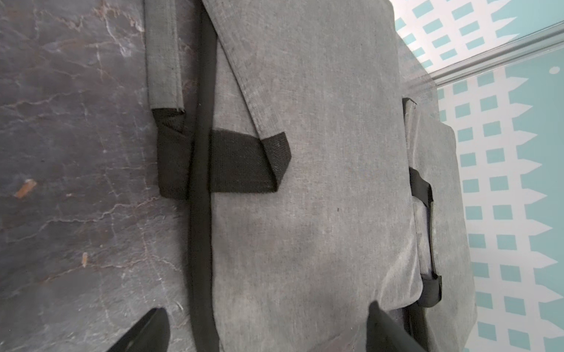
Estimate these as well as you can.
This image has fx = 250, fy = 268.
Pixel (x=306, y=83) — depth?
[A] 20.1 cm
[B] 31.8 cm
A
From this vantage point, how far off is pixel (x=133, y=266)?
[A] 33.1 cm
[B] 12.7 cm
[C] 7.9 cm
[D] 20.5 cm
B
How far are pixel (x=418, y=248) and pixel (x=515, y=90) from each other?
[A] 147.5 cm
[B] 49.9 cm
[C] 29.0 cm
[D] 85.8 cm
B
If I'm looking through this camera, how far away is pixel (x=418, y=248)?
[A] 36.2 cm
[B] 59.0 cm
A
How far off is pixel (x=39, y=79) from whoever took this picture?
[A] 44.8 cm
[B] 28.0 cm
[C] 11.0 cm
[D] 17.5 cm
C
